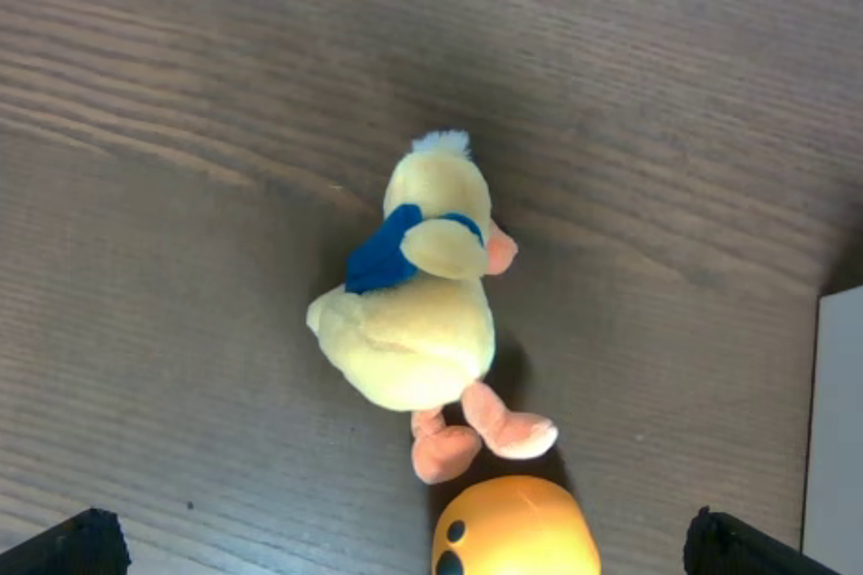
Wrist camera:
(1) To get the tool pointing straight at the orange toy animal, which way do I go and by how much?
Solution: 1.7 inches to the right, then 3.8 inches down
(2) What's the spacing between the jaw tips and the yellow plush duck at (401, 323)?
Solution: 5.4 inches
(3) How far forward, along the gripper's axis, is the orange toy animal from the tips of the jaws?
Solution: 3.6 inches
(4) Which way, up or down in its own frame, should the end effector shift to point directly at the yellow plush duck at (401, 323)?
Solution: down
